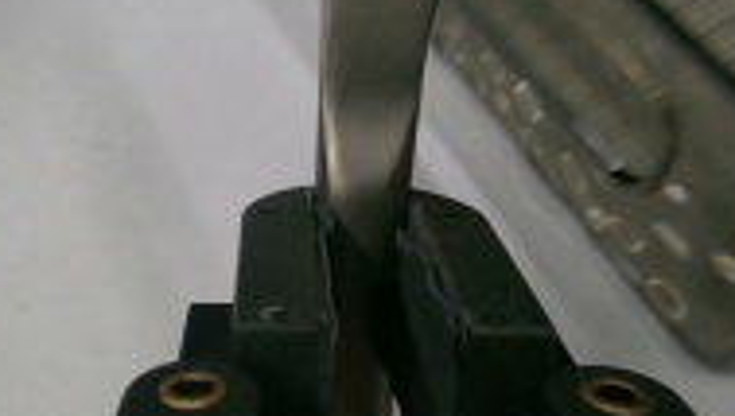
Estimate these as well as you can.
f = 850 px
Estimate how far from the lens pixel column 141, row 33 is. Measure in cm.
23.2 centimetres

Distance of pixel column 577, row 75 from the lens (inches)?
6.7 inches

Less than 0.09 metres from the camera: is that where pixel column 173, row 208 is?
no

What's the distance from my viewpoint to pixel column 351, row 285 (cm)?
10.4 centimetres

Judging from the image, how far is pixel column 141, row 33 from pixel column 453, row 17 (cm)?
8.9 centimetres

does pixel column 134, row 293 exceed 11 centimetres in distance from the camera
yes

